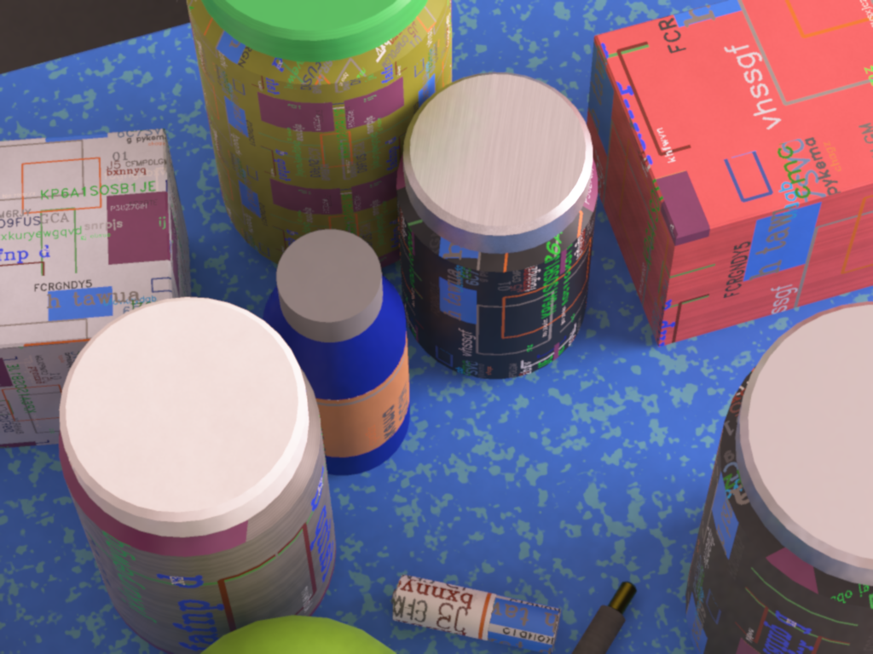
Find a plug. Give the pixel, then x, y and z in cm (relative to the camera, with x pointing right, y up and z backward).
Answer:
[606, 622], at (5.2, -9.0, -74.2)

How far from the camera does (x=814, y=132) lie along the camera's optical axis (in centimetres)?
74.0

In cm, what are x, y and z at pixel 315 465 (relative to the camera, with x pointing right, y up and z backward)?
(-3.3, -3.8, -67.3)

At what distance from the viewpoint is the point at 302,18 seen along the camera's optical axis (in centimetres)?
67.9

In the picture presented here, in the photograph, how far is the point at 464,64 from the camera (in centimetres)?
84.2

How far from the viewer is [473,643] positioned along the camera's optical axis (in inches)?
29.47

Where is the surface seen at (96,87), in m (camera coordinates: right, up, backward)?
(-0.117, 0.083, -0.839)

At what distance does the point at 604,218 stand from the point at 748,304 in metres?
0.061

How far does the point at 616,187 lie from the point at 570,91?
6.3cm

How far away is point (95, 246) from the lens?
0.729m

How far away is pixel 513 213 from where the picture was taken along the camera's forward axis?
2.300ft

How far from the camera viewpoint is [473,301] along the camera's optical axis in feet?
2.410

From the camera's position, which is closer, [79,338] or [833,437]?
[833,437]

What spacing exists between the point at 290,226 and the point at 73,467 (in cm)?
14.6

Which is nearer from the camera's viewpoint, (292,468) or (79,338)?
(292,468)

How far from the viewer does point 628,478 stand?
0.772m

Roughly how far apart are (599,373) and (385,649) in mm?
143

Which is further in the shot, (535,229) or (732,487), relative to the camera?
(535,229)
